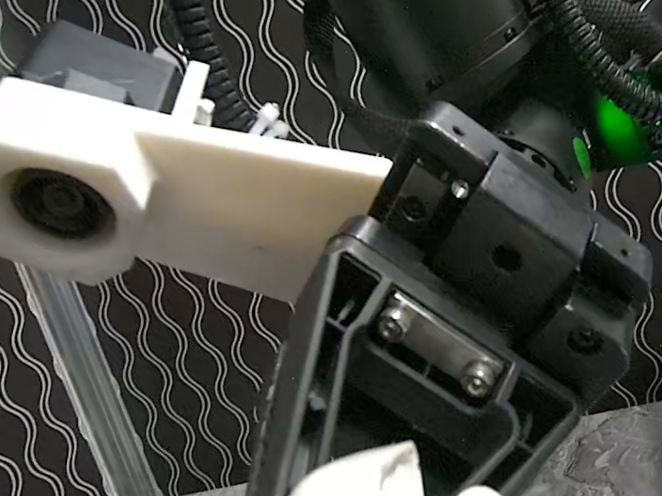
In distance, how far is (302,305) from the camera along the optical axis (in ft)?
0.448

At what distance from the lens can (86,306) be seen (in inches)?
36.44

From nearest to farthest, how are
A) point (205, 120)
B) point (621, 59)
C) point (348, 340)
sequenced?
point (348, 340) < point (205, 120) < point (621, 59)

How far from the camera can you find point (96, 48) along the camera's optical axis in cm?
16.3

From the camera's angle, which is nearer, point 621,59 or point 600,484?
point 621,59

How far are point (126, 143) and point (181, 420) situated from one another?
810mm

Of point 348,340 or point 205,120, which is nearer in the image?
point 348,340

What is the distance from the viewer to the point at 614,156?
224mm

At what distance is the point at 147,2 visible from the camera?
2.623 feet

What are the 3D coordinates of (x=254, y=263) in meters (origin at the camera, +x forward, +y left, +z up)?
(0.175, 0.018, -0.004)

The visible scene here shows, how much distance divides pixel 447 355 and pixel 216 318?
0.747 meters

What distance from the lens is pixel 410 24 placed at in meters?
0.193

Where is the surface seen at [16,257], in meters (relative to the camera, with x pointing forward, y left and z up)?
(0.162, 0.066, -0.003)

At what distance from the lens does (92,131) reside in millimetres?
148

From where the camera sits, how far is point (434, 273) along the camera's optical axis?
13.9 centimetres

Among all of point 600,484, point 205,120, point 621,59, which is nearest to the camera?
point 205,120

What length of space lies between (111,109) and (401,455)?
0.099 meters

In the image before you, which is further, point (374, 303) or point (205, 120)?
point (205, 120)

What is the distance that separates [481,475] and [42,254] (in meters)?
0.106

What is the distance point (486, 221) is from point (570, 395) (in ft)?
0.133

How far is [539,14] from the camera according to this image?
0.200 meters

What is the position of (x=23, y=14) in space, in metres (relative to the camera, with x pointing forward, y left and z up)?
(0.865, 0.332, 0.244)

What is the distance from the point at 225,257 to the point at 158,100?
0.123 ft
